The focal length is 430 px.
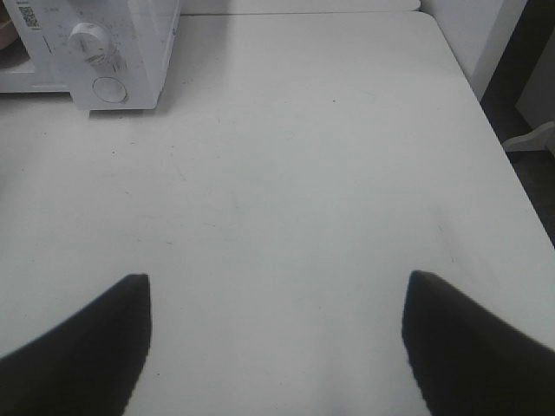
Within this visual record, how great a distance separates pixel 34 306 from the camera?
0.377m

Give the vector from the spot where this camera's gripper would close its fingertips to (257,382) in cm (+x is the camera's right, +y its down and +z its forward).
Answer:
(-1.5, 11.6, 21.5)

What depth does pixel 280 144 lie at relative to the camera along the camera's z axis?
0.504 meters

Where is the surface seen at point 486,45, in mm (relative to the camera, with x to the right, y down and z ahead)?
(260, -182, 546)

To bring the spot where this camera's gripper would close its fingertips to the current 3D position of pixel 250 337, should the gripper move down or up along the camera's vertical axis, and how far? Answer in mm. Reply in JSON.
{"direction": "down", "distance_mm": 89}

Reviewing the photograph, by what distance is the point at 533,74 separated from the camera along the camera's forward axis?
1.400m

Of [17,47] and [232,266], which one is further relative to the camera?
[17,47]

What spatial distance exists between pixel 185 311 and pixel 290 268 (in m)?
0.100

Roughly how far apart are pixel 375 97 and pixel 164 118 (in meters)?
0.268

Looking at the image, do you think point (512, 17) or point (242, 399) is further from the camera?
point (512, 17)

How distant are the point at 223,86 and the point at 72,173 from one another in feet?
0.712

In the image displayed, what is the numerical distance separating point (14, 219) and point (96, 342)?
0.417 metres

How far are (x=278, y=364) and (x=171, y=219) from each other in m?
0.177

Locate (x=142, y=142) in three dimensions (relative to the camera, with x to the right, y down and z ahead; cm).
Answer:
(-15.7, -5.6, 50.4)

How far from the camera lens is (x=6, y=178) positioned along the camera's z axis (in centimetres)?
47.0

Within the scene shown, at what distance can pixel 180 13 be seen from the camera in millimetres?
689

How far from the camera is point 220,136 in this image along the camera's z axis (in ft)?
1.676

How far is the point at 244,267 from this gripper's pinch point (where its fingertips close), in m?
0.283

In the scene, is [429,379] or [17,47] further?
[17,47]

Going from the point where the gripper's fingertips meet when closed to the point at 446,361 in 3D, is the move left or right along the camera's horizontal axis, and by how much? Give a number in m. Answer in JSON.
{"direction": "right", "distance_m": 0.037}

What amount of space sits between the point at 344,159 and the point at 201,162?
0.161 m

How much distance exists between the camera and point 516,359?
76mm

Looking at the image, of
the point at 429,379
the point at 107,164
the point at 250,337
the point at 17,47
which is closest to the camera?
the point at 429,379

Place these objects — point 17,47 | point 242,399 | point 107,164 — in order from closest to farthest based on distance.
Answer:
1. point 242,399
2. point 107,164
3. point 17,47

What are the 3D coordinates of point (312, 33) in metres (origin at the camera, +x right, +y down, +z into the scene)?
(0.052, -0.238, 0.655)

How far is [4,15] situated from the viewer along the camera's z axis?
0.494 metres

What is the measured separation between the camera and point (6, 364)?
7.4cm
